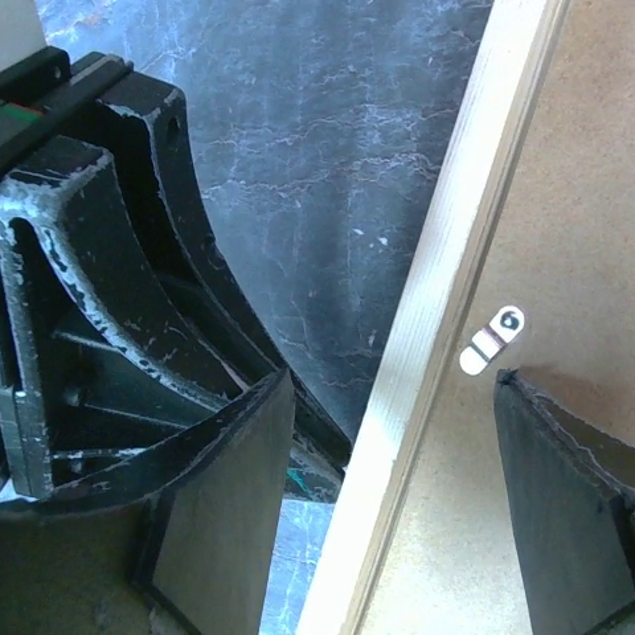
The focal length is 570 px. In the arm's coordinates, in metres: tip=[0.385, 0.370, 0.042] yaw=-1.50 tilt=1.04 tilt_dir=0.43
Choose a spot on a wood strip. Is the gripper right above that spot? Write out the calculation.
Wood strip: pixel (396, 442)
Spot straight below the gripper: (411, 382)
Error right in the picture ~ -0.005 m
Error up in the picture ~ -0.018 m
Picture right, in the arm's axes = (cos(yaw), sin(yaw)) = (cos(-1.50), sin(-1.50)) = (0.071, -0.997)
Picture up, in the arm's axes = (-sin(yaw), cos(yaw)) = (0.997, 0.071)
Move = error right * picture right + error up * picture up = -0.005 * (0.071, -0.997) + (-0.018) * (0.997, 0.071) = (-0.018, 0.004) m
New position = tip + move = (0.385, 0.370) + (-0.018, 0.004) = (0.367, 0.374) m
Length of the move = sqrt((-0.018)**2 + 0.004**2) = 0.018 m
Lined up (within 0.02 m)? 0.018 < 0.02, so yes
